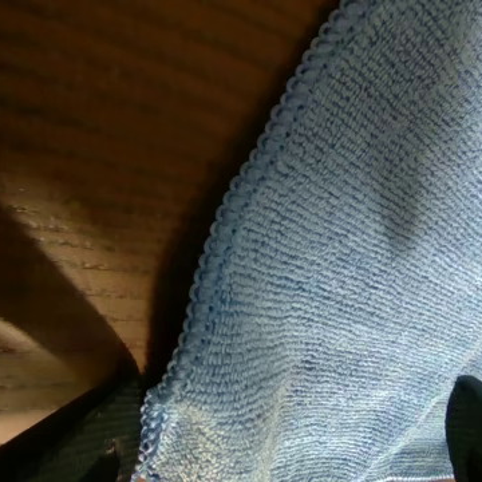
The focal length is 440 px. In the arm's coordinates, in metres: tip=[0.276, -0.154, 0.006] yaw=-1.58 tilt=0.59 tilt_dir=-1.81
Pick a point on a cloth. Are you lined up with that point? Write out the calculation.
Cloth: at (469, 198)
Where the gripper would land: (257, 358)
Offset right in the image ≈ 0.069 m
Offset up in the image ≈ 0.024 m
Image right, in the arm's axes = (cos(yaw), sin(yaw)) = (cos(-1.58), sin(-1.58)) = (-0.009, -1.000)
Image up, in the arm's axes = (-sin(yaw), cos(yaw)) = (1.000, -0.009)
Move = offset right × image right + offset up × image up = 0.069 × (-0.009, -1.000) + 0.024 × (1.000, -0.009) = (0.023, -0.069) m
New position = tip + move = (0.276, -0.154) + (0.023, -0.069) = (0.299, -0.223) m
Distance to move = √(0.023² + (-0.069)²) = 0.073 m
Lined up (within 0.02 m)? 0.073 ≥ 0.02, so no
